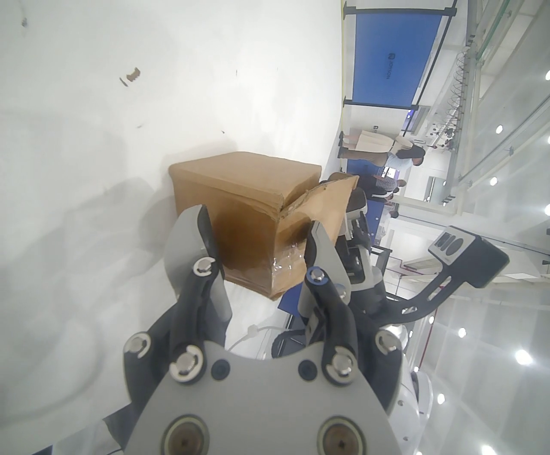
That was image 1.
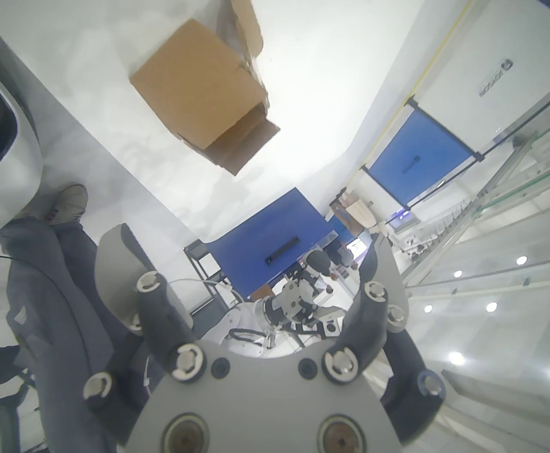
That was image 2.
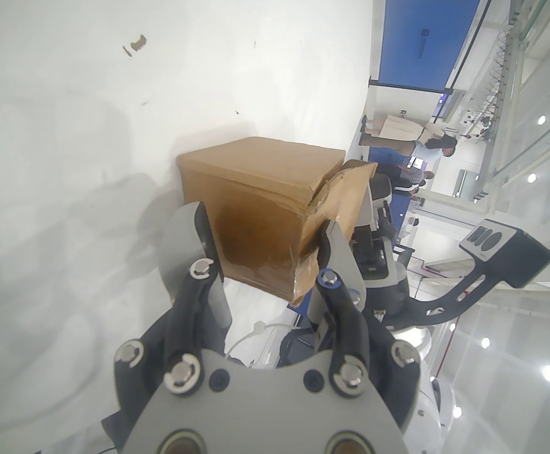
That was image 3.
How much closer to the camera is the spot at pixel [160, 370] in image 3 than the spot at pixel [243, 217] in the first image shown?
0.048m.
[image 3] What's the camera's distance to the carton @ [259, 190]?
Approx. 0.107m.
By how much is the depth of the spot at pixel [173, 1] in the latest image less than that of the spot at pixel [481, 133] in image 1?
4.247m.
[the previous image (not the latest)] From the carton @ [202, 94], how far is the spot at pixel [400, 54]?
Approx. 2.381m.
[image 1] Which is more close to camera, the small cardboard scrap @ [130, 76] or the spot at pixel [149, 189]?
The small cardboard scrap @ [130, 76].
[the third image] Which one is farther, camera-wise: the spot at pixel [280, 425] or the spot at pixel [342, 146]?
The spot at pixel [342, 146].
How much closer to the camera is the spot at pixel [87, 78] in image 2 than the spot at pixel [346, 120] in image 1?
3.636m.
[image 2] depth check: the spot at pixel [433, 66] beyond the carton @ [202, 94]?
Yes.
